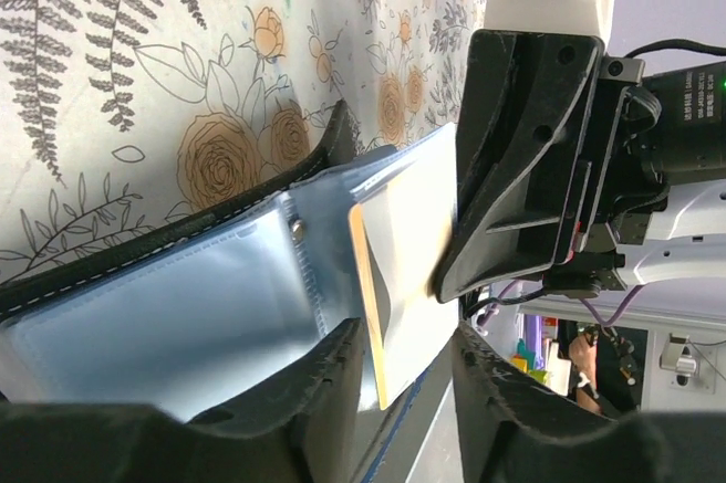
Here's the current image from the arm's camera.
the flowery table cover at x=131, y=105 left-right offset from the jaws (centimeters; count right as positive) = -7.3
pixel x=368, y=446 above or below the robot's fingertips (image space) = below
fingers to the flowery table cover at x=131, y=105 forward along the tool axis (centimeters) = 3.3
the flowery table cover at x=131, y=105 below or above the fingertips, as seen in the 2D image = above
